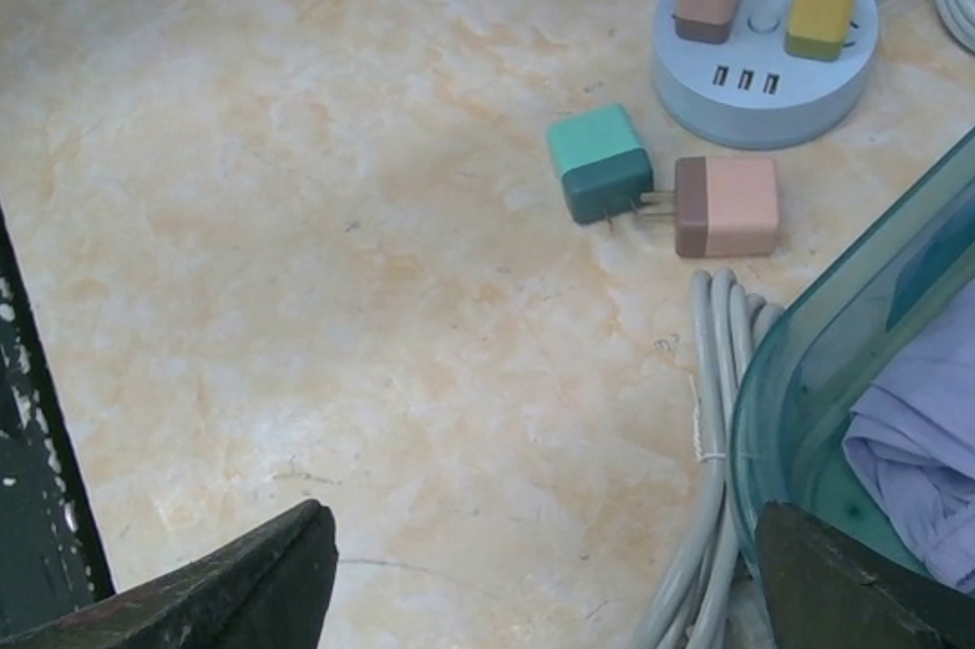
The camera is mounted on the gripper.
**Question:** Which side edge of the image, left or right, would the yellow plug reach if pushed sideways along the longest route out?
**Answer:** left

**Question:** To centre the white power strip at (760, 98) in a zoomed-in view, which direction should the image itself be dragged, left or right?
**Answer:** left

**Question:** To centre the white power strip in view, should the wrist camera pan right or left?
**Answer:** right

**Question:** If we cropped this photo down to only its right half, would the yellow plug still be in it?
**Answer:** yes

